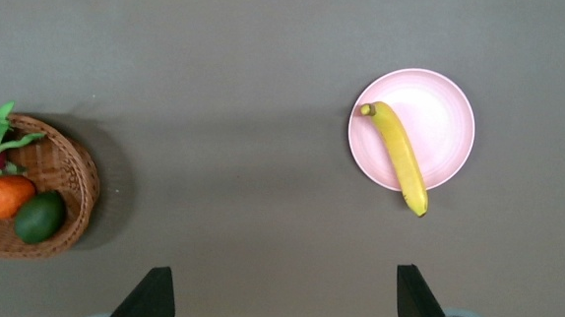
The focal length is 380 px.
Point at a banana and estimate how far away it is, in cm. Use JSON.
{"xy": [394, 136], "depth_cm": 58.0}
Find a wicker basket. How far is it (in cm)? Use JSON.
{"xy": [59, 165], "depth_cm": 65.8}
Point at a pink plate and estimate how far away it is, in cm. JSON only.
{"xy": [433, 109], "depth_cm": 61.0}
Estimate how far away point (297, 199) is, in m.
0.657
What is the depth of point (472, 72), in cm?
60.2
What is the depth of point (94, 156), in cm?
67.4
